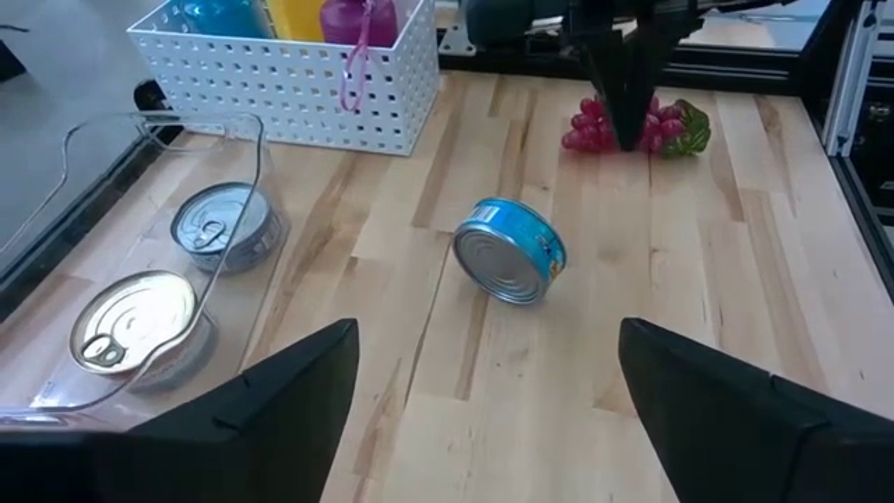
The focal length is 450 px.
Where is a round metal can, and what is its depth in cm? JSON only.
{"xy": [507, 243], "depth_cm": 31.4}
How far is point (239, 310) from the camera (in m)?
0.381
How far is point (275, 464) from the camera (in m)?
0.067
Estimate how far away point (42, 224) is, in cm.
43.0
